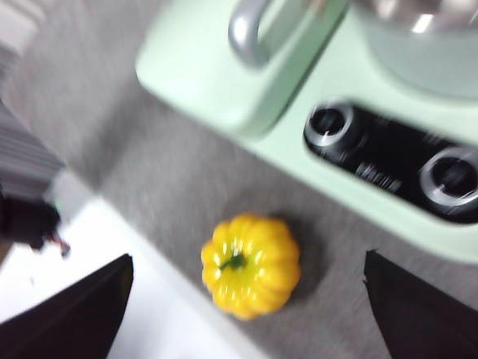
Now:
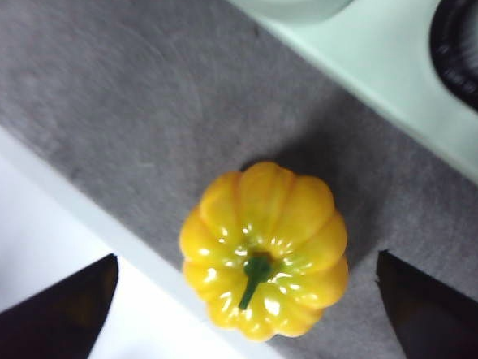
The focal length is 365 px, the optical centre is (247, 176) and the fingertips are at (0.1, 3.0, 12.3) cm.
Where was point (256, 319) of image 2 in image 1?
[238, 298]
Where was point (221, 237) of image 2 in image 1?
[221, 249]
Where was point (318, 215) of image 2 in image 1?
[269, 232]
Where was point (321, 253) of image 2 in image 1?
[270, 251]
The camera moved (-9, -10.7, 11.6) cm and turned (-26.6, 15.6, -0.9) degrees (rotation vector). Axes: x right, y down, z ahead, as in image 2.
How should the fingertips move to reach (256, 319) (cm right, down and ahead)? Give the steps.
Same point in image 1: (238, 298)
Lens distortion: small
With the camera's turn undone = (238, 298) rotated by (26.6, -15.6, 0.9) degrees = (136, 123)
Shift in y = 123 - 319 = -196 px
Pixels from centre = 123 - 176 = -53 px
Depth = (focal length × move down - pixels from centre × move ahead) / shift = (365 × (-10.7) - (-53) × 11.6) / (-196) = (-3905.5 - (-614.8)) / (-196) = -3290.7 / (-196) = 16.8 cm
Right of the camera = (x - centre x) × depth / focal length = (256 - 247) × 16.8 / 365 = 0.4 cm
Down from the camera = (y - centre y) × depth / focal length = (319 - 176) × 16.8 / 365 = 6.6 cm
Offset = (right, down, depth) - fingertips = (0.4, 6.6, 16.8) - (0.1, 3.0, 12.3) = (0.3, 3.6, 4.5) cm
Would closing now pinch that exact spot? no
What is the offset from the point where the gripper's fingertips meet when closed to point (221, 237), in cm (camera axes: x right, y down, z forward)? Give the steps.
Same point in image 1: (221, 249)
Lens distortion: small
With the camera's turn undone = (221, 249) rotated by (26.6, -15.6, 0.9) degrees = (113, 73)
Shift in y = 73 - 237 = -164 px
Pixels from centre = 73 - 176 = -103 px
Depth = (focal length × move down - pixels from centre × move ahead) / shift = (365 × (-10.7) - (-103) × 11.6) / (-164) = (-3905.5 - (-1194.8)) / (-164) = -2710.7 / (-164) = 16.5 cm
Right of the camera = (x - centre x) × depth / focal length = (221 - 247) × 16.5 / 365 = -1.2 cm
Down from the camera = (y - centre y) × depth / focal length = (237 - 176) × 16.5 / 365 = 2.8 cm
Offset = (right, down, depth) - fingertips = (-1.2, 2.8, 16.5) - (0.1, 3.0, 12.3) = (-1.3, -0.2, 4.2) cm
Would closing now pinch that exact spot? no
